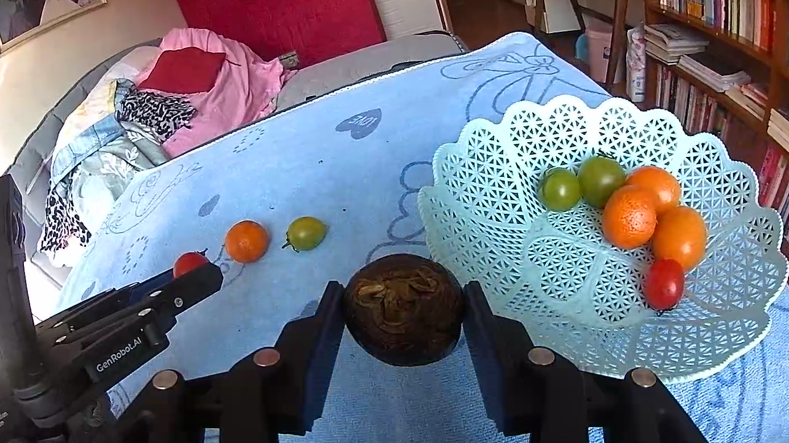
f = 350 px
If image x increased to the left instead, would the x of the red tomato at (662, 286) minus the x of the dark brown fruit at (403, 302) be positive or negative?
negative
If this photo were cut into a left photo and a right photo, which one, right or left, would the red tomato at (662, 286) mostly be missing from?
left
